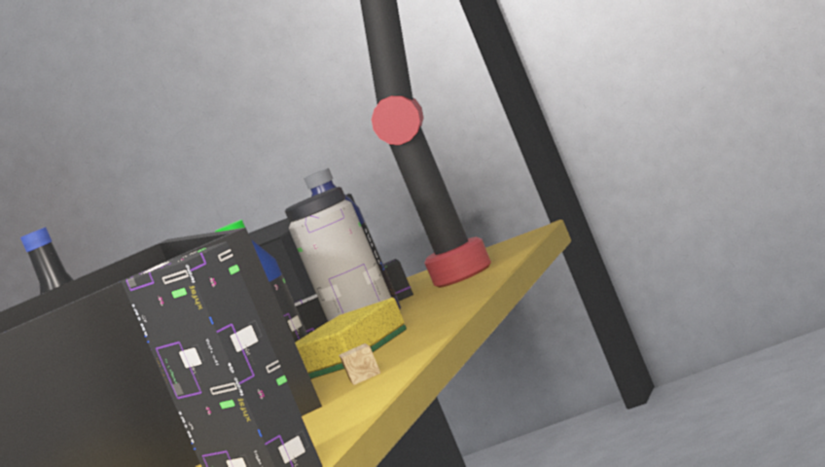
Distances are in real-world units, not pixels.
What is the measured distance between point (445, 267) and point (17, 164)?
3027 millimetres

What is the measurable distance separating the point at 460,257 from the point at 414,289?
121 mm

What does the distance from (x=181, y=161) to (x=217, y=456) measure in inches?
136.32

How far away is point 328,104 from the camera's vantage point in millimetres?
4710

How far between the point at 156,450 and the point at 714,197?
3.132m

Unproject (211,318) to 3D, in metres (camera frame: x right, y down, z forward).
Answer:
(-0.143, 0.060, 1.338)

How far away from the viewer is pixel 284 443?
4.456ft

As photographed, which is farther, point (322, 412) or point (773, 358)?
point (773, 358)

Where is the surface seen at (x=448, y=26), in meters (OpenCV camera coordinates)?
(0.087, -0.507, 4.618)

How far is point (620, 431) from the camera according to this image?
172.92 inches

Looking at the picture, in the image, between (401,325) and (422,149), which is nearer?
(401,325)

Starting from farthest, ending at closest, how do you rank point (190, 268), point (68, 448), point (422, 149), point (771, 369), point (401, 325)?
1. point (771, 369)
2. point (422, 149)
3. point (401, 325)
4. point (68, 448)
5. point (190, 268)

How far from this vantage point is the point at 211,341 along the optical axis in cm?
134.7

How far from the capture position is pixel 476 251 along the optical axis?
2.076 metres

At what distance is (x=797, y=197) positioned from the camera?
453.0 cm

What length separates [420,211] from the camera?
2.085 m

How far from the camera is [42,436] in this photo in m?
1.568
